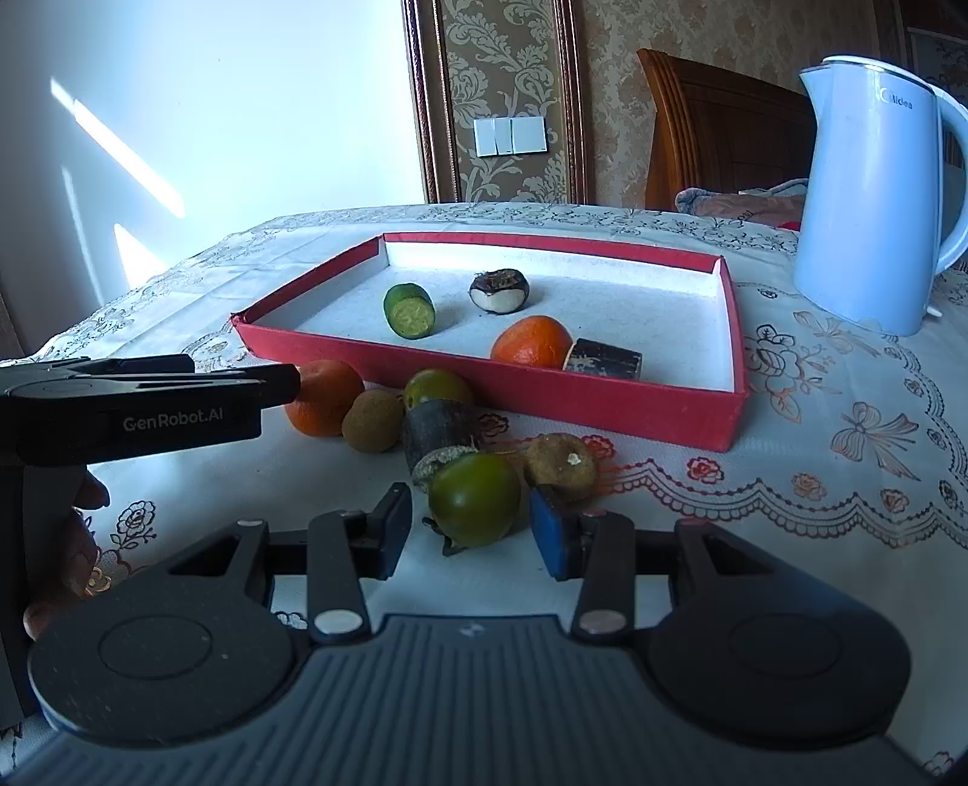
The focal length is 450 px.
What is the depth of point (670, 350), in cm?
26.2
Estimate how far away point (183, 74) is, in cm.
68.6
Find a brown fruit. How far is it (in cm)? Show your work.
Position in the image: (560, 459)
Opposite edges: (527, 445), (598, 483)
Size in the image = √((598 − 527)² + (483 − 445)²) = 81 px
Actual size ≈ 3.2 cm
Depth = focal length × actual size / size in the image = 450 × 3.2 / 81 = 17.8 cm
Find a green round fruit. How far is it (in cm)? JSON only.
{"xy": [475, 505], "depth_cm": 15.2}
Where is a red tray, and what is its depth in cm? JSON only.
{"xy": [544, 405], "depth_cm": 21.5}
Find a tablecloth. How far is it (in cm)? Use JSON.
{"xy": [786, 544], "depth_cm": 13.9}
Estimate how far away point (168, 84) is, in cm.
68.4
